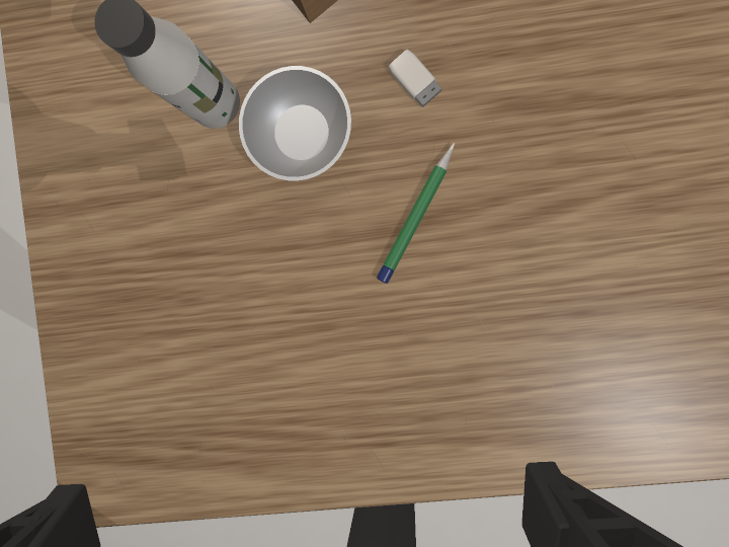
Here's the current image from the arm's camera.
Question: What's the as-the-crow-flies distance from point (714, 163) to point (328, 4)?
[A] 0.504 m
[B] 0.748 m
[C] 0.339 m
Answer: [C]

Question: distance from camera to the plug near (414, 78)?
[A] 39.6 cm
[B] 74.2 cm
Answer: [A]

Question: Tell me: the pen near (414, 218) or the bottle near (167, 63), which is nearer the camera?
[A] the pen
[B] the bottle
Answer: [B]

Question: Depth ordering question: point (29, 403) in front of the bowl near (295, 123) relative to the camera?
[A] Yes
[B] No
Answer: [B]

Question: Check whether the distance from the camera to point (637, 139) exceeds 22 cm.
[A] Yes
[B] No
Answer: [A]

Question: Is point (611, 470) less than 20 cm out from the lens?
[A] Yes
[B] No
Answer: [B]

